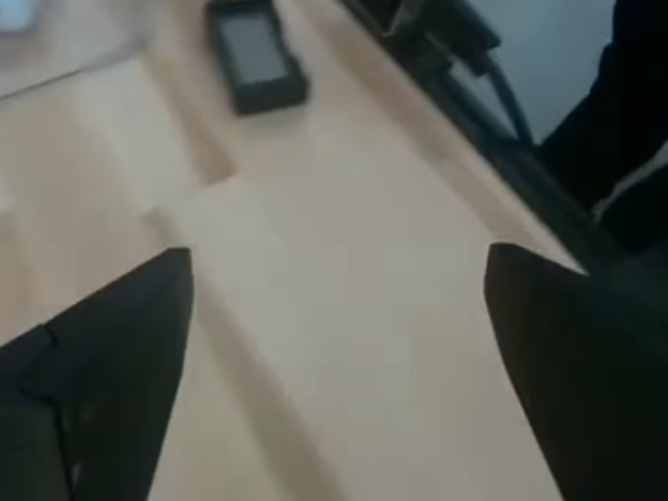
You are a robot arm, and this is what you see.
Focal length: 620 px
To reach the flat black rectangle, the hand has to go left.
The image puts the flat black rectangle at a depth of 30.3 cm.
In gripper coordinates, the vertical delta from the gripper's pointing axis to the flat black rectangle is 0.6 cm up.
